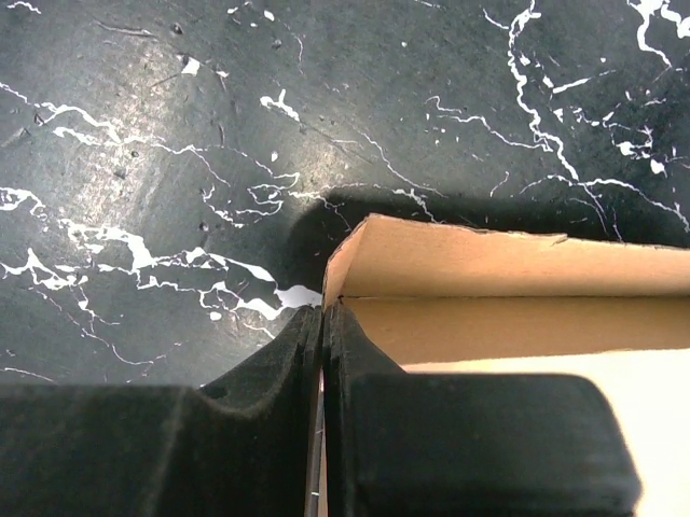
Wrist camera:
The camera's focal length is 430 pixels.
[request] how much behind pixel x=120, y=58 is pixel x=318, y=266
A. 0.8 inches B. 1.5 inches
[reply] B
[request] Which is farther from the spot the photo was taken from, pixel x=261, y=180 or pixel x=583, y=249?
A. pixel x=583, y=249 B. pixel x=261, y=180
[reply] A
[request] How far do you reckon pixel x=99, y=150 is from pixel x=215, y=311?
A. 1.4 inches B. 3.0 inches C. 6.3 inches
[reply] B
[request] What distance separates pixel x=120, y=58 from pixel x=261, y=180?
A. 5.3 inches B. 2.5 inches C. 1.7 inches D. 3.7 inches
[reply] B
